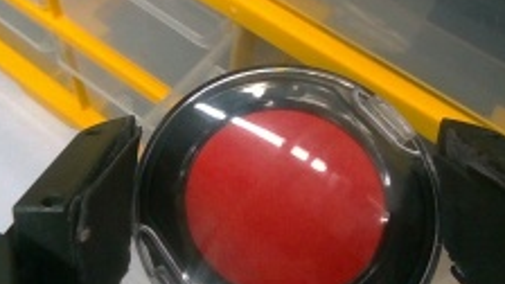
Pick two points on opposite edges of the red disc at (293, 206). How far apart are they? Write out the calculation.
Real size ≈ 3.3 cm
Edge pixels: (185, 206), (384, 206)
Apparent size = 384 - 185 = 199 px
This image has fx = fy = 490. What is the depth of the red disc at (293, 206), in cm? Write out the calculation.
Distance from the camera = focal length · real size / apparent size = 490 · 3.3 / 199 = 8.1 cm
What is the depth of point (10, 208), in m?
0.34
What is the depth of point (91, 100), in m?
0.35
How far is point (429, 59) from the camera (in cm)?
14.7
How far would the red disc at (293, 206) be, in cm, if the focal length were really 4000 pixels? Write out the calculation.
Distance from the camera = focal length · real size / apparent size = 4000 · 3.3 / 199 = 66.3 cm
